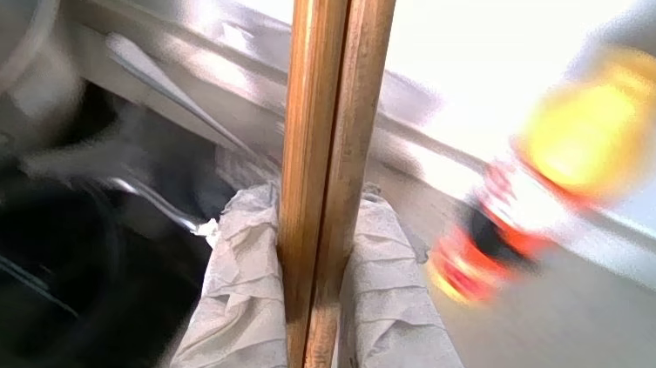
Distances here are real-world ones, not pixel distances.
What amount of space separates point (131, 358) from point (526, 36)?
333 millimetres

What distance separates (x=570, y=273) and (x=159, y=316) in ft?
1.05

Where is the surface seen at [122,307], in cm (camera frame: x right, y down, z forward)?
(-15.4, 9.2, 40.1)

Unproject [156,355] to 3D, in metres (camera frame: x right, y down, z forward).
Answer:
(-0.125, 0.124, 0.389)

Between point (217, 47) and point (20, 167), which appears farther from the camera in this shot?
point (217, 47)

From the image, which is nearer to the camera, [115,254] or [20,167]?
[20,167]

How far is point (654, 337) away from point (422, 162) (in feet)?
0.71

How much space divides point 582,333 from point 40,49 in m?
0.44

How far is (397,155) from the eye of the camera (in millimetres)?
466

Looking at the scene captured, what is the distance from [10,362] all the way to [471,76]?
0.38m

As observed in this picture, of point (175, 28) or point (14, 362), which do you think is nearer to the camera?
point (14, 362)

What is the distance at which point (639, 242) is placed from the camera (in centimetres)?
43.9

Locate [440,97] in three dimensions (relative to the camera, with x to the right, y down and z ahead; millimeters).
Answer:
(76, -60, 419)

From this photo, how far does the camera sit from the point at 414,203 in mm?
464

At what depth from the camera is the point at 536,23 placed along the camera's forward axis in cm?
35.0

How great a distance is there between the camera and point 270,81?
0.47 m

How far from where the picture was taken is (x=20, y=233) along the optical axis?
1.362ft

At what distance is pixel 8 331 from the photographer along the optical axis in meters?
0.38

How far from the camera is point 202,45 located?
473 millimetres

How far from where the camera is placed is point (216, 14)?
0.45 metres

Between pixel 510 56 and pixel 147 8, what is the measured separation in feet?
0.96
